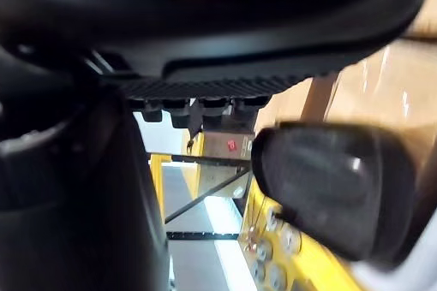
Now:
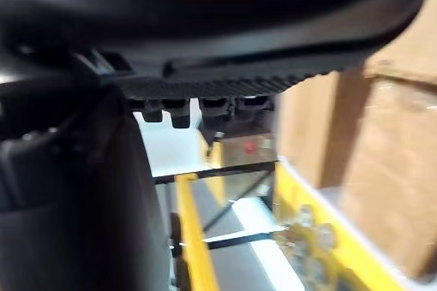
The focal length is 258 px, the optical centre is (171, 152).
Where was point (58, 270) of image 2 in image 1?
on the gripper
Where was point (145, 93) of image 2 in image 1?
on the gripper
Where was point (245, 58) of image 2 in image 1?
on the gripper
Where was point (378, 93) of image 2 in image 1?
hidden
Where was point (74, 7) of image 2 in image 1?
on the gripper
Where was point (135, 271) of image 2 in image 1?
on the gripper
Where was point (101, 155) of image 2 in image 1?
on the gripper
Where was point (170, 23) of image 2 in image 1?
on the gripper
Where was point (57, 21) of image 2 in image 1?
on the gripper
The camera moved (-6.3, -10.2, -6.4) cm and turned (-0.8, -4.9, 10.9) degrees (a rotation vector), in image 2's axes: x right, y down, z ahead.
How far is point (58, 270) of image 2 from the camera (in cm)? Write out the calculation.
In image 1: it moves with the camera, so can't triangulate
Depth ≈ 4.6 cm
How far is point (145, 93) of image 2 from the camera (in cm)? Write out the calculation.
In image 1: it moves with the camera, so can't triangulate
Depth ≈ 8.1 cm
